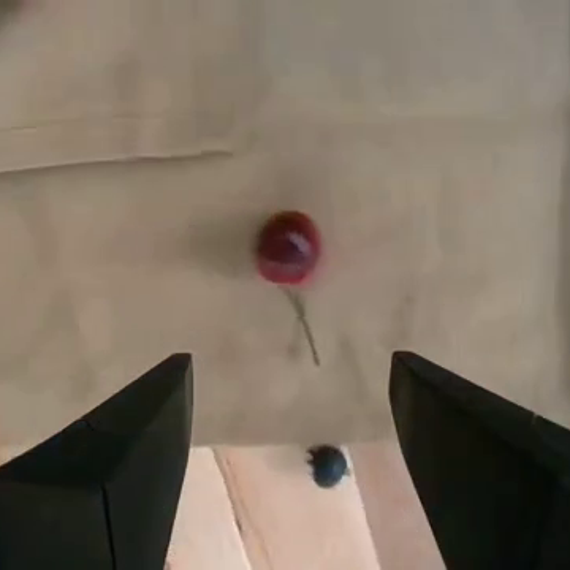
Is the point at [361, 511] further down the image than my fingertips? yes
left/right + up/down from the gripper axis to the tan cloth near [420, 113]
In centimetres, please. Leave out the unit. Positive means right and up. [4.2, 5.0]
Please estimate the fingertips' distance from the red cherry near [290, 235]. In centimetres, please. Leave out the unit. 6.3
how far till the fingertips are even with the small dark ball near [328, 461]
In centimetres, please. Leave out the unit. 6.3
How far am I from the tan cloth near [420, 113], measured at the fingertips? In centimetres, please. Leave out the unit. 9.5
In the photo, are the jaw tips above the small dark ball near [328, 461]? yes
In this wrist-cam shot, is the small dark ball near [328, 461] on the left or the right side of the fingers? right
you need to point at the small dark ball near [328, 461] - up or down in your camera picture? down
